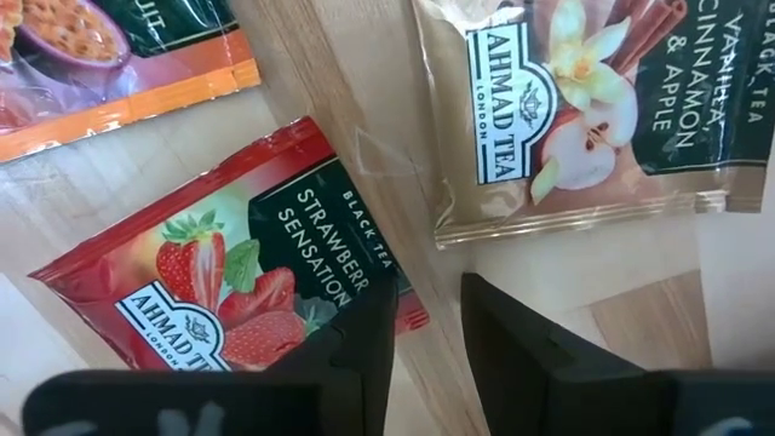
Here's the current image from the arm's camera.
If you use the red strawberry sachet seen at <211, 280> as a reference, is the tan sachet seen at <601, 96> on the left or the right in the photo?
right

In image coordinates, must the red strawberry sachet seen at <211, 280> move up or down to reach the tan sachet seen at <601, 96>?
up

